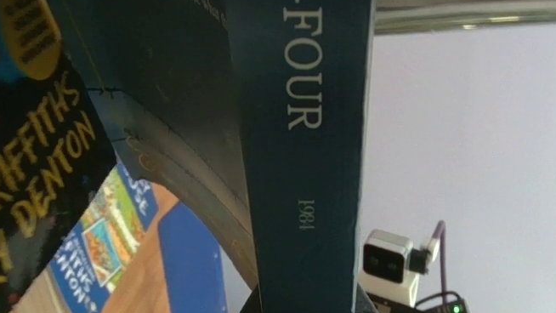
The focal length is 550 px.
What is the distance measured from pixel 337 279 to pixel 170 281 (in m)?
0.568

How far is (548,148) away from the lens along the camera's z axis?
0.857m

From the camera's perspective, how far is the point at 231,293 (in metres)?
0.968

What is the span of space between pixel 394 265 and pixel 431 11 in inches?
12.73

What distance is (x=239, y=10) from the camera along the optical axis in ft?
0.208

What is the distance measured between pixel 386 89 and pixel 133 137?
28.31 inches

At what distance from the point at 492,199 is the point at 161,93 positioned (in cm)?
83.5

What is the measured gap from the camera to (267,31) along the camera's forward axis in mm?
65

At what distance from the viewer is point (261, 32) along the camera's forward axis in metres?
0.065

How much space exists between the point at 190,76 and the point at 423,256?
0.406 metres

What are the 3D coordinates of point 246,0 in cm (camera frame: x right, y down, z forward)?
(-0.3, -1.7, 6.3)

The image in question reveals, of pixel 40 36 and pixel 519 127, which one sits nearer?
pixel 40 36

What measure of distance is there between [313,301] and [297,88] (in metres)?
0.039

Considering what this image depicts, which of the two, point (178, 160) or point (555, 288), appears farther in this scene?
point (555, 288)

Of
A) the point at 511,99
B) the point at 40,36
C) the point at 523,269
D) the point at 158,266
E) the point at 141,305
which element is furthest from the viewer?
the point at 523,269

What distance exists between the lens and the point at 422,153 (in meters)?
0.882

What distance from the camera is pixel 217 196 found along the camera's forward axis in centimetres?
16.7

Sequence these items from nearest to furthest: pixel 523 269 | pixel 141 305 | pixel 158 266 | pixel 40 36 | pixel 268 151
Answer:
pixel 268 151
pixel 40 36
pixel 141 305
pixel 158 266
pixel 523 269

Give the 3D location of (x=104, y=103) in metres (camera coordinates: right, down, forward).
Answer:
(-0.054, -0.016, 0.179)

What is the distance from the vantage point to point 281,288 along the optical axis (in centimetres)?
8.8

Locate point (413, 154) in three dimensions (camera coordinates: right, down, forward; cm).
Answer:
(22.0, -0.3, 88.5)

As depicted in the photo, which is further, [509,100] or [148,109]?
[509,100]

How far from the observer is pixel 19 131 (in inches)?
6.08
